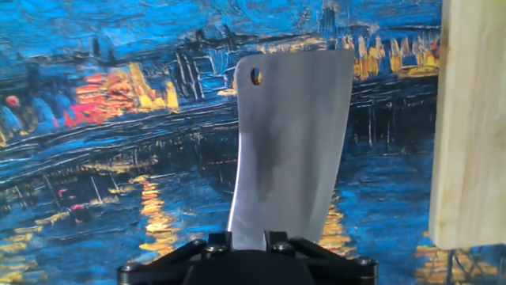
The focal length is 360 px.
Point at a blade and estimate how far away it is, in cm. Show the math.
Pixel: (294, 107)
Opposite edges: (239, 146), (341, 152)
Size in the image = √((341 - 239)² + (152 - 146)²) = 102 px
Actual size ≈ 8.1 cm
Distance = focal length · actual size / size in the image = 360 · 8.1 / 102 = 28.6 cm
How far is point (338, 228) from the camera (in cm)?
31.1
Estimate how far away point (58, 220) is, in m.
0.290
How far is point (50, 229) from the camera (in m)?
0.293
